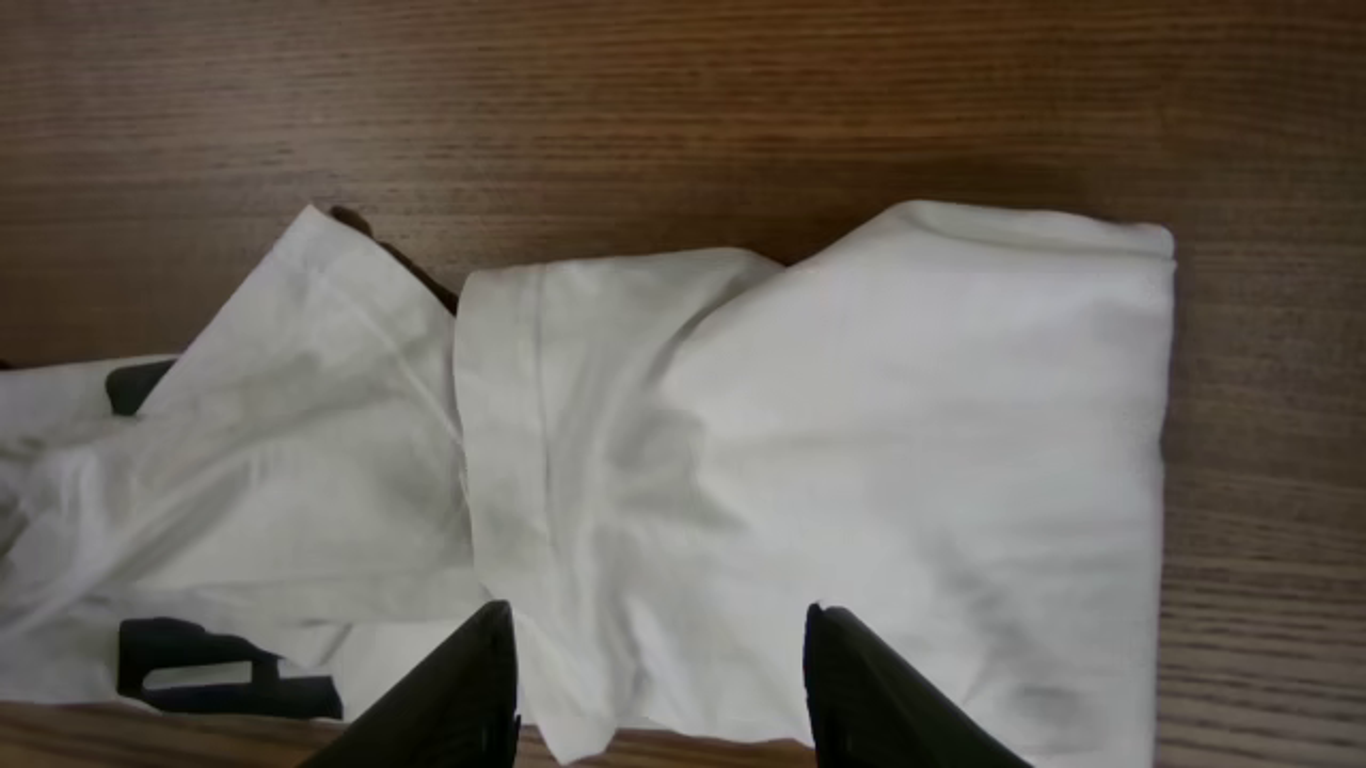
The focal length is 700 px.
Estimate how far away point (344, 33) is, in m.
0.226
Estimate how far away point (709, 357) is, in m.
0.189
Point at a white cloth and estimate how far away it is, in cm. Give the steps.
Pixel: (846, 429)
Edge pixels: (468, 478), (1160, 487)
Span in the image = sqrt((1160 - 468)^2 + (487 - 478)^2) = 692 px
Real span: about 18.5 cm
Depth = focal length * real span / span in the image = 700 * 18.5 / 692 = 18.7 cm
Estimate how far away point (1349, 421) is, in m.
0.201
